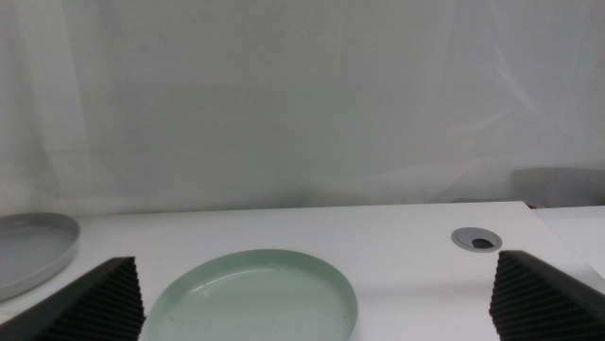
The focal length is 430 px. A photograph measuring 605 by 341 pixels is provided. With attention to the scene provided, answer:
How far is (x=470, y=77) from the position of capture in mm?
578

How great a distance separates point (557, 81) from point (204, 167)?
501 millimetres

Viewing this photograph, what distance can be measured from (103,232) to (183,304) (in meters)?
0.214

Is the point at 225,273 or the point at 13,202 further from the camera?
the point at 13,202

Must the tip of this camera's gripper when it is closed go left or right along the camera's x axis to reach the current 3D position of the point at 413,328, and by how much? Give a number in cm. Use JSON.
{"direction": "right", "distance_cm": 9.2}

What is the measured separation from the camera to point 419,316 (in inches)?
15.59

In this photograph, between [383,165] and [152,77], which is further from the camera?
[383,165]

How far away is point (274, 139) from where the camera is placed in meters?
0.587

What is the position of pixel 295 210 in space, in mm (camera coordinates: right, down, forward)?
(-10, 58, 601)

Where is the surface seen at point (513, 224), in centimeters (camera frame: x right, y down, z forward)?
(27.1, 7.0, 55.2)

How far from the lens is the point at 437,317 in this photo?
1.293 feet

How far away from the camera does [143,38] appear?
20.73 inches

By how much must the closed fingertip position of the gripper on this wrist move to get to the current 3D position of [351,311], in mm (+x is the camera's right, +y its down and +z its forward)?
(38, 99, 276)

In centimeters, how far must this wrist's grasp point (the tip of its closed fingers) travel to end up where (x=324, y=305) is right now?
30.9

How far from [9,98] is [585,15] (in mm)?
753

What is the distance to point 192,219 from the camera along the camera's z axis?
0.588 m

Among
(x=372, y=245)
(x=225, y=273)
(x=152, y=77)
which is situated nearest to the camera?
(x=225, y=273)

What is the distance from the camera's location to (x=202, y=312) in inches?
16.00

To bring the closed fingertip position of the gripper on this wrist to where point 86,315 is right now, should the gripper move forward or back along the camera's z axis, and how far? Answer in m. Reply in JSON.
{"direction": "back", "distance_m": 0.028}

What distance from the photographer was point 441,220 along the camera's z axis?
0.566 metres

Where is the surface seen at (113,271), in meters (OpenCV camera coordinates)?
(-0.045, 0.024, 0.103)

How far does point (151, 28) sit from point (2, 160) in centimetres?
27.7

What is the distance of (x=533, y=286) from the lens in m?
0.101

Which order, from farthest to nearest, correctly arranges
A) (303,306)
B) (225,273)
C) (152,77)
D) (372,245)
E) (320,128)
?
(320,128) → (152,77) → (372,245) → (225,273) → (303,306)

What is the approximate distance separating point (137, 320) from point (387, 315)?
32.1 centimetres

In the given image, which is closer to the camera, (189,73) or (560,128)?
(189,73)

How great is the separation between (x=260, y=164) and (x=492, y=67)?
13.36 inches
